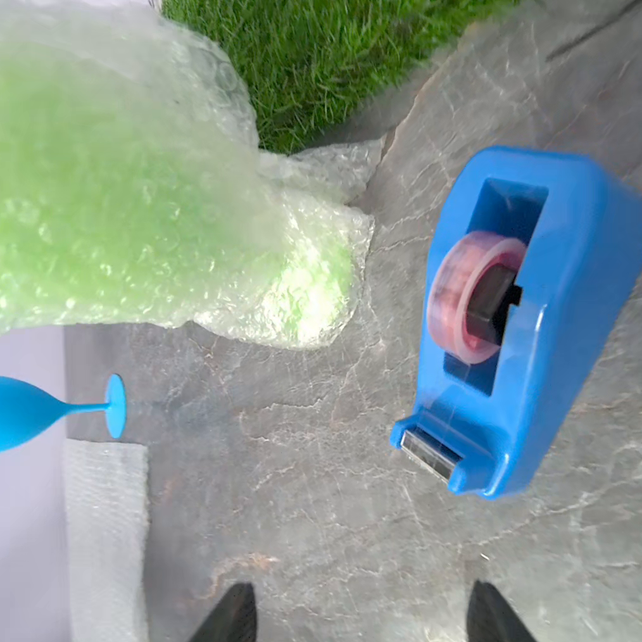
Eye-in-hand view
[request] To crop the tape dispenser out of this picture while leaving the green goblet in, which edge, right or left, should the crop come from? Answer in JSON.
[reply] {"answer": "right"}
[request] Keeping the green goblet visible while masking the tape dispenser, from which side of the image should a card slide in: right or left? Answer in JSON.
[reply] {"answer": "right"}
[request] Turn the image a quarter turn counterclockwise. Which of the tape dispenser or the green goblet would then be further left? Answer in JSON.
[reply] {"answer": "the green goblet"}
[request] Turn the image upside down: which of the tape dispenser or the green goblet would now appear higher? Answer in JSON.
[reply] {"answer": "the tape dispenser"}
